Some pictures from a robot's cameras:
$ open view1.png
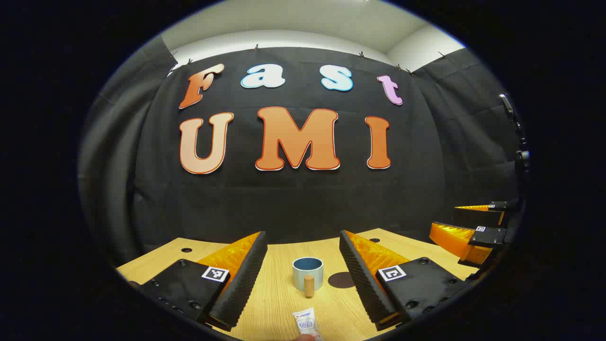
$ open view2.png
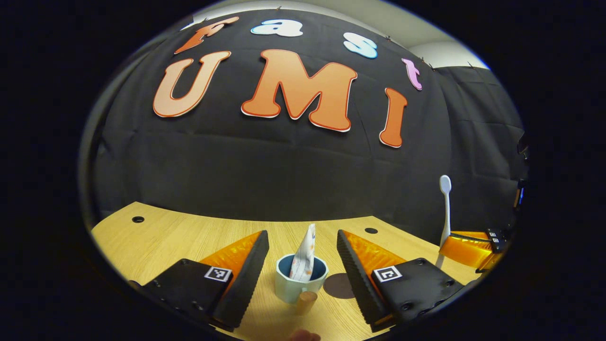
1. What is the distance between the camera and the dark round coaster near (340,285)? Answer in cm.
24.6
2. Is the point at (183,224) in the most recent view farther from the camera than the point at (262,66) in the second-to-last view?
no
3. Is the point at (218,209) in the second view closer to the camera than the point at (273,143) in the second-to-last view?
yes
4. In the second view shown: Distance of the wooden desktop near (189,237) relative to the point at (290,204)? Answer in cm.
39.0
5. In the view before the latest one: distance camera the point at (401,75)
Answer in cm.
66.9
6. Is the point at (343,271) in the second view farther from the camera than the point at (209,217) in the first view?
no
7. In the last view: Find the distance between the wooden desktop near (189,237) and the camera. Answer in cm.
33.4
